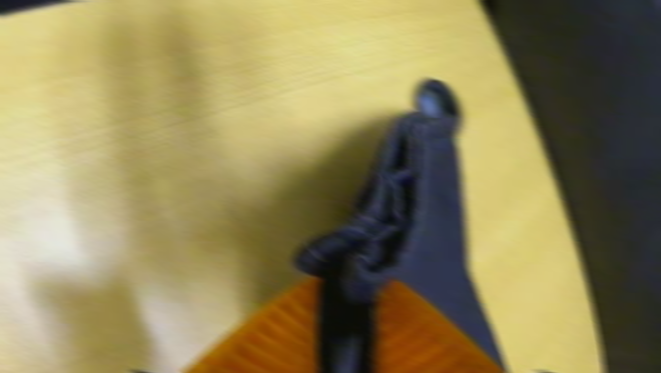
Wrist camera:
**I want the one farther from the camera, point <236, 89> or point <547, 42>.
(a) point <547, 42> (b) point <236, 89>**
a

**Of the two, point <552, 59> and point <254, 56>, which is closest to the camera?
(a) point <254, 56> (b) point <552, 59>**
a

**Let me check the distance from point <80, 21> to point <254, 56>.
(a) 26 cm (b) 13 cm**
b

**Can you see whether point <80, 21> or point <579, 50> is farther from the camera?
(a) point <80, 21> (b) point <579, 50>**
b

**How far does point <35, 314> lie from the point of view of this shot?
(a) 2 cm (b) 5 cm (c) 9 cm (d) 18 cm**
d

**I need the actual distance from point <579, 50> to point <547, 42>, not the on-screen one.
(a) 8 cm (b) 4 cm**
b

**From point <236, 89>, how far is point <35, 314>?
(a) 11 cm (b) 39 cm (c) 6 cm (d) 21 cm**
d

